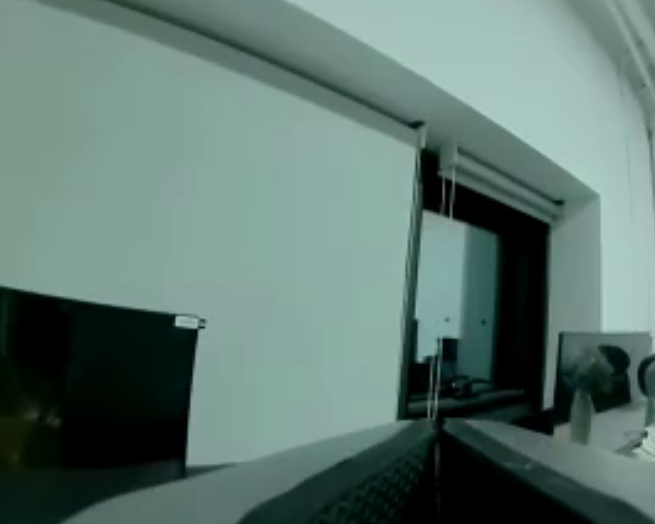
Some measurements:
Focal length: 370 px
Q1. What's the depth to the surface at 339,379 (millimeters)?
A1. Roughly 844 mm.

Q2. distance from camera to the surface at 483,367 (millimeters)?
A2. 1338 mm.

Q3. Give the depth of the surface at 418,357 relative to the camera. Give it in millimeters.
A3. I'd estimate 1195 mm.

